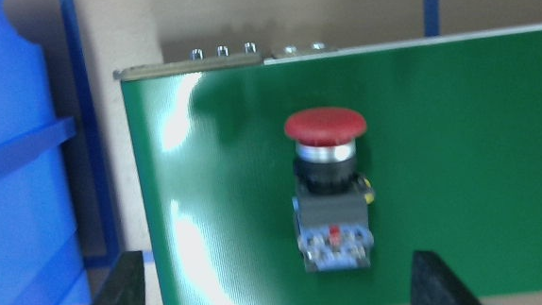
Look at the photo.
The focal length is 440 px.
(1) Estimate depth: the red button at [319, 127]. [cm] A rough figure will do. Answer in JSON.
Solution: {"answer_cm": 22}
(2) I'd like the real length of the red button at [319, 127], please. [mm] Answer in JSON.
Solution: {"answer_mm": 42}
